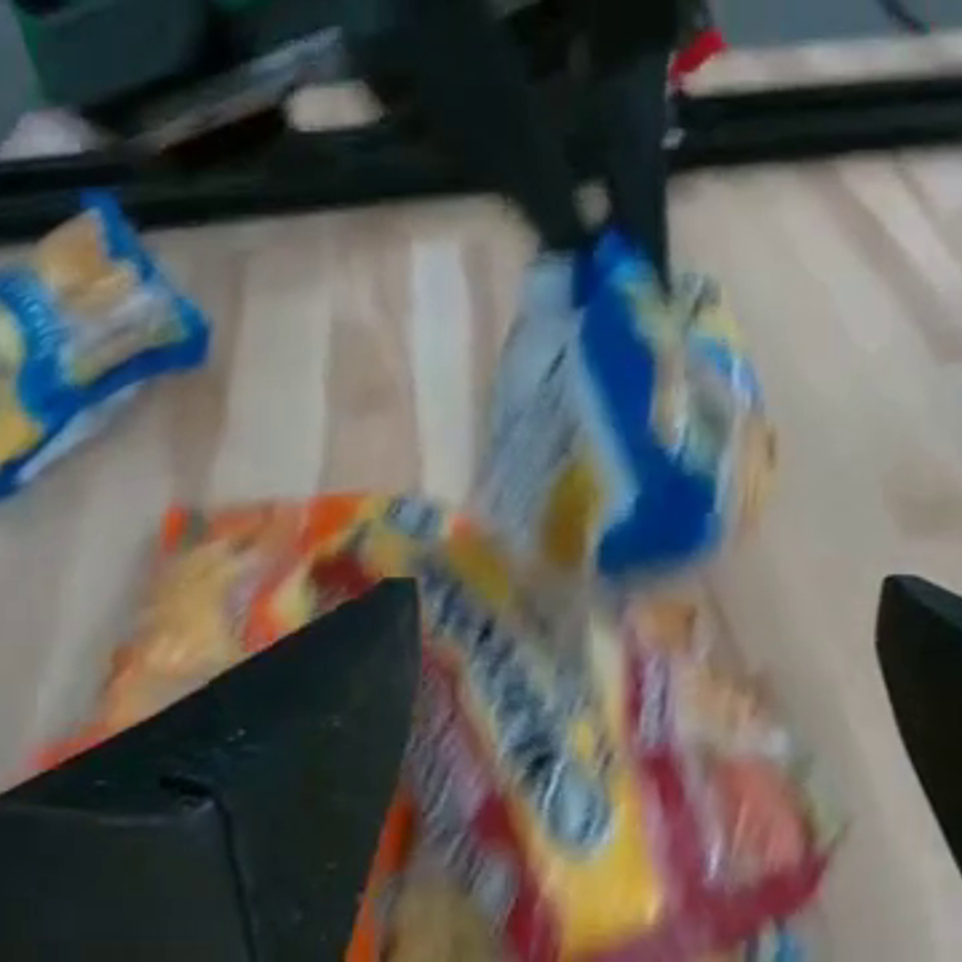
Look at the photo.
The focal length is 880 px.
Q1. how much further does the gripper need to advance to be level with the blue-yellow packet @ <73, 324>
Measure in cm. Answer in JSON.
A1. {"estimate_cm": 27.6}

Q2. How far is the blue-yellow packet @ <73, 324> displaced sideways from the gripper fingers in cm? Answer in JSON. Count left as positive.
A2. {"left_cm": 23.3}

